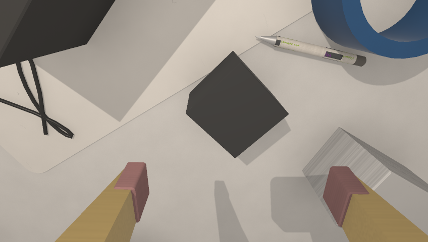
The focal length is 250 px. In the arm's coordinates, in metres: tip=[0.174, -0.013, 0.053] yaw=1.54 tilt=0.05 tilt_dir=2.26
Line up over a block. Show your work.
Block: at (234, 106)
Going straight down, the gripper lands at: (224, 112)
Gap right in the picture ≈ 0.008 m
Gap up in the picture ≈ 0.005 m
Picture right, in the arm's axes = (cos(yaw), sin(yaw)) = (cos(1.54), sin(1.54)) = (0.031, 1.000)
Picture up, in the arm's axes = (-sin(yaw), cos(yaw)) = (-1.000, 0.031)
Move = gap right × picture right + gap up × picture up = 0.008 × (0.031, 1.000) + 0.005 × (-1.000, 0.031) = (-0.005, 0.008) m
New position = tip + move = (0.174, -0.013) + (-0.005, 0.008) = (0.169, -0.005) m
Distance to move = √((-0.005)² + 0.008²) = 0.009 m
Lined up before the move (within 0.02 m)? 0.009 < 0.02, so yes
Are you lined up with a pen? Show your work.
Pen: at (314, 50)
Going straight down, the gripper lands at: (224, 112)
Gap right in the picture ≈ 0.075 m
Gap up in the picture ≈ 0.037 m
Picture right, in the arm's axes = (cos(yaw), sin(yaw)) = (cos(1.54), sin(1.54)) = (0.031, 1.000)
Picture up, in the arm's axes = (-sin(yaw), cos(yaw)) = (-1.000, 0.031)
Move = gap right × picture right + gap up × picture up = 0.075 × (0.031, 1.000) + 0.037 × (-1.000, 0.031) = (-0.035, 0.076) m
New position = tip + move = (0.174, -0.013) + (-0.035, 0.076) = (0.139, 0.063) m
Distance to move = √((-0.035)² + 0.076²) = 0.084 m
Lined up (within 0.02 m)? 0.084 ≥ 0.02, so no
